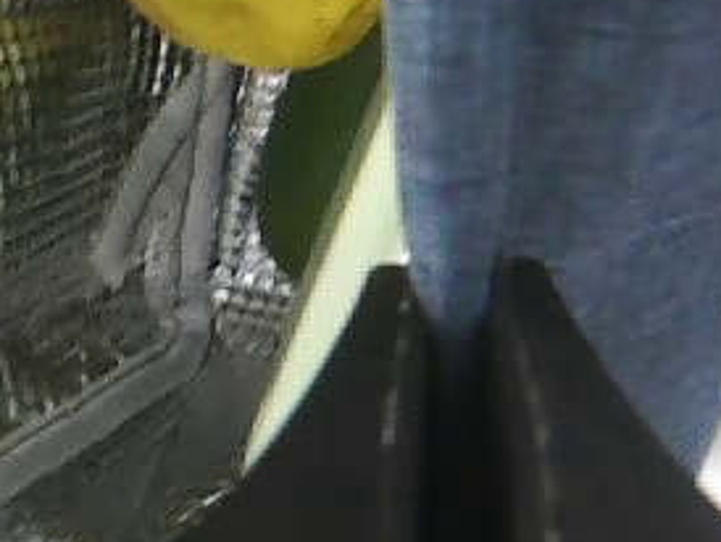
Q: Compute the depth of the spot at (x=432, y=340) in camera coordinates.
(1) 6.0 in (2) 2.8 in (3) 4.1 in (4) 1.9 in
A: 3
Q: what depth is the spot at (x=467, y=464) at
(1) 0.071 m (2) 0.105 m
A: 2
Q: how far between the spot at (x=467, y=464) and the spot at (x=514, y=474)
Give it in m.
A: 0.019 m
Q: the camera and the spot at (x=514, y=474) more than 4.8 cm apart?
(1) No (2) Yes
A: 2
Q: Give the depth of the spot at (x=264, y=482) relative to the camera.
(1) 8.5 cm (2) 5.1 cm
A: 1
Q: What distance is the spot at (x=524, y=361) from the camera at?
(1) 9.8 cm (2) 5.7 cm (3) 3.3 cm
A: 1
